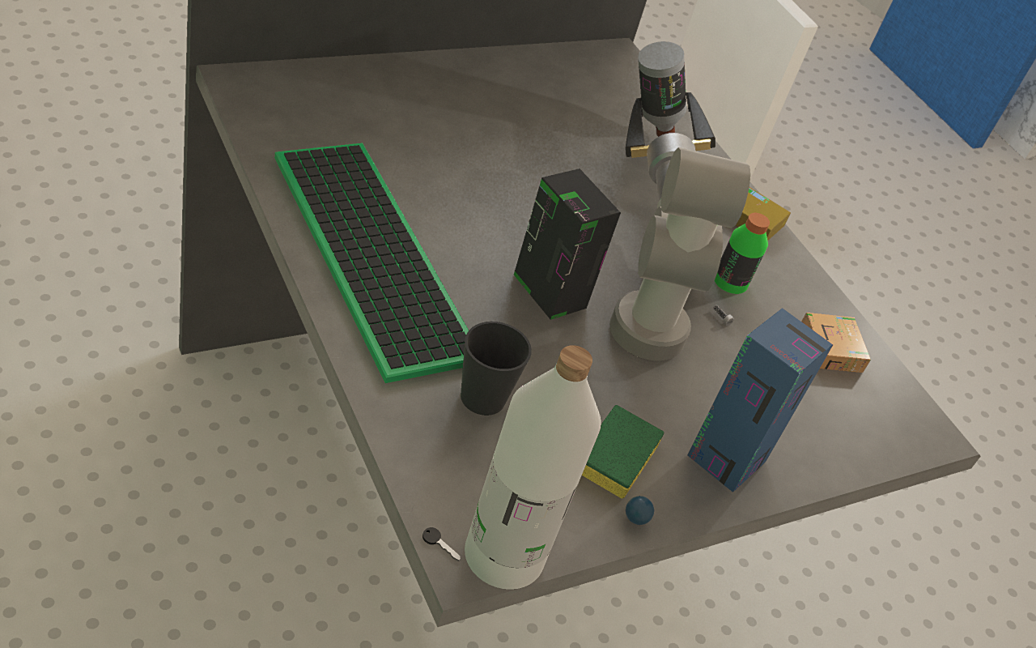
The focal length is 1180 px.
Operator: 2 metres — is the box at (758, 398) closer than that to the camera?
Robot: yep
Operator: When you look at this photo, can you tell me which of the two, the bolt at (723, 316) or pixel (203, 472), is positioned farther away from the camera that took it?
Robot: pixel (203, 472)
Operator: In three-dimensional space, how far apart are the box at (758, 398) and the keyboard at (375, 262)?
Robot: ~0.52 metres
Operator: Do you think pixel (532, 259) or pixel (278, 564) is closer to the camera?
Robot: pixel (532, 259)
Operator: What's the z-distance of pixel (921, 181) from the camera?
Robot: ~3.19 metres
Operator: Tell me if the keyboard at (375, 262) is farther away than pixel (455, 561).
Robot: yep
